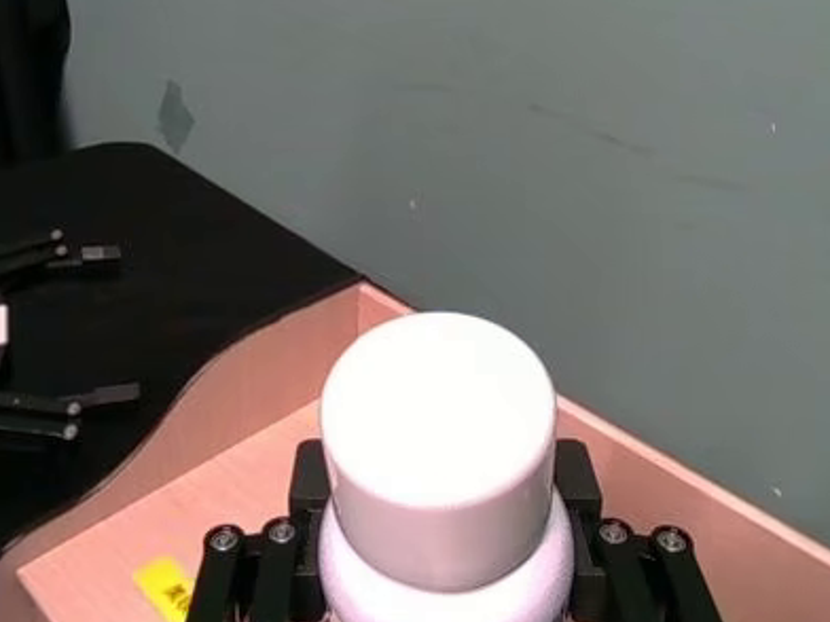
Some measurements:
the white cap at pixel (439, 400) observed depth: 12 cm
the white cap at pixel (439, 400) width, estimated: 3 cm
